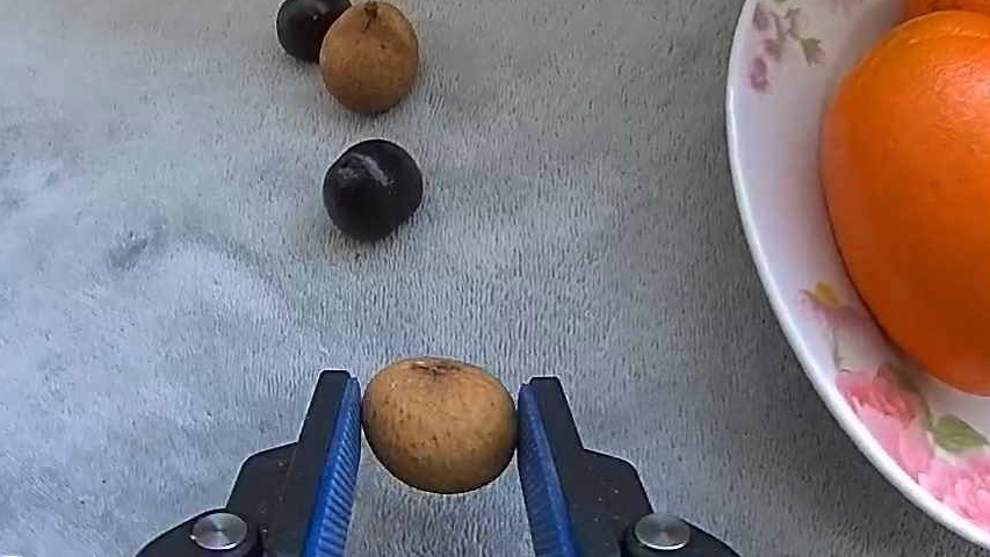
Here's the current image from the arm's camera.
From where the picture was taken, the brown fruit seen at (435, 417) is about 11 centimeters away.
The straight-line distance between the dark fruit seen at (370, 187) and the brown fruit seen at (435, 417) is 7 centimeters.
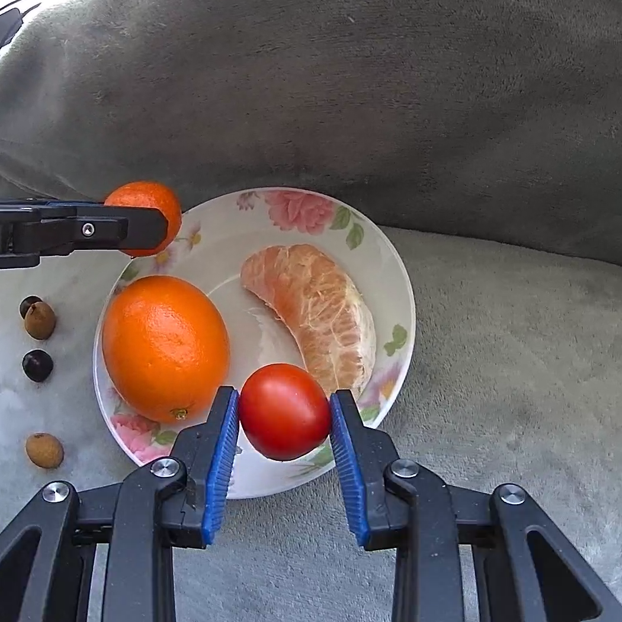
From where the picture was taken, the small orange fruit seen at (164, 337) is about 15 centimeters away.
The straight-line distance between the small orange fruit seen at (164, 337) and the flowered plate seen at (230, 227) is 10 centimeters.
